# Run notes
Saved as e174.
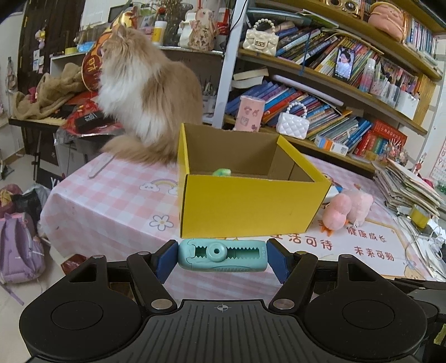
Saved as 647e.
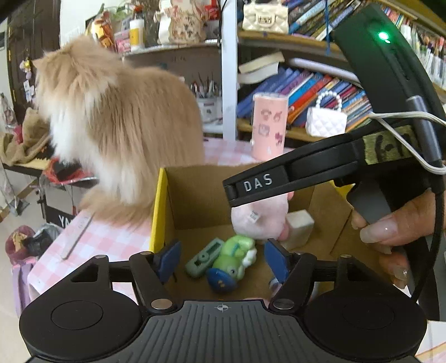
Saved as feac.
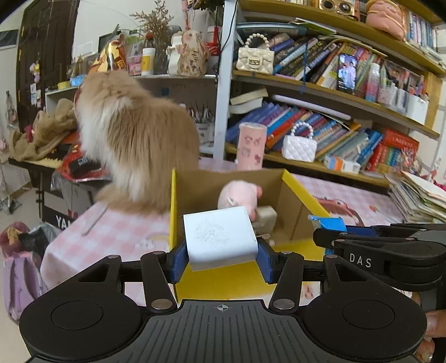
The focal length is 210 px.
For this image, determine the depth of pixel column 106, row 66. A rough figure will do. The depth is 26 inches.
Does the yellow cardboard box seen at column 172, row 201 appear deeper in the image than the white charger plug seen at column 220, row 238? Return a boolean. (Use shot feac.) True
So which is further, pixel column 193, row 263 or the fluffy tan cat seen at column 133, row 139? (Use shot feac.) The fluffy tan cat seen at column 133, row 139, I'd say.
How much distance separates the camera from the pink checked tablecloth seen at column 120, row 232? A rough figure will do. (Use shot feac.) Its depth is about 15 inches.
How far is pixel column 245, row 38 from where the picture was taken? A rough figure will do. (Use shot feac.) 23 inches, roughly.
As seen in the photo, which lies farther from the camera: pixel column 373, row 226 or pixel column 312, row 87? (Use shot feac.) My answer is pixel column 312, row 87.
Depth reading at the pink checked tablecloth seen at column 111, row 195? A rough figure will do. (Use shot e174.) Around 14 inches.
